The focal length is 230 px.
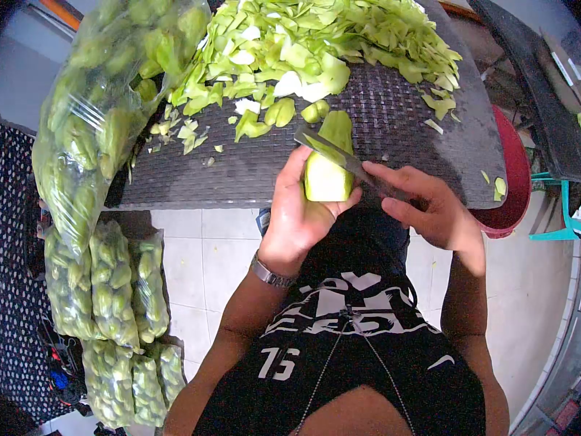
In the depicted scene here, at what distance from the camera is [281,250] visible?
0.278 metres

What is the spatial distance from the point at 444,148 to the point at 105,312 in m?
1.286

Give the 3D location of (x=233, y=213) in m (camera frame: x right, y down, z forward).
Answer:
(-0.288, -0.023, 1.110)

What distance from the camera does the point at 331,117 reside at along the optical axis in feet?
0.927

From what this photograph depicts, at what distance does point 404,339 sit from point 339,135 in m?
0.266

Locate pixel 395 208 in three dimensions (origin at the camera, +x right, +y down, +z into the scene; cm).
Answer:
(12.2, -1.1, 24.1)

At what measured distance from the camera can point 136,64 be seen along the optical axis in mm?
260

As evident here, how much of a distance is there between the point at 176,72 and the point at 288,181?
378 mm

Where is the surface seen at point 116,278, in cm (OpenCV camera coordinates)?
(-79.8, 27.8, 77.2)

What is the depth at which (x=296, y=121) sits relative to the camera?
36.2cm

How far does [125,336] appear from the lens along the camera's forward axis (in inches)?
28.43

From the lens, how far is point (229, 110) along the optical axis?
38.0 centimetres

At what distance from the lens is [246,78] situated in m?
0.365

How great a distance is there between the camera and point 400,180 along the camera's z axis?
0.767 ft

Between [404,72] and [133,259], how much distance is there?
1.282 metres

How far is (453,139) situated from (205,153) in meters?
0.461

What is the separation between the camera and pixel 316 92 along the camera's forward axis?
352mm

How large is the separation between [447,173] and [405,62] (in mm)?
230
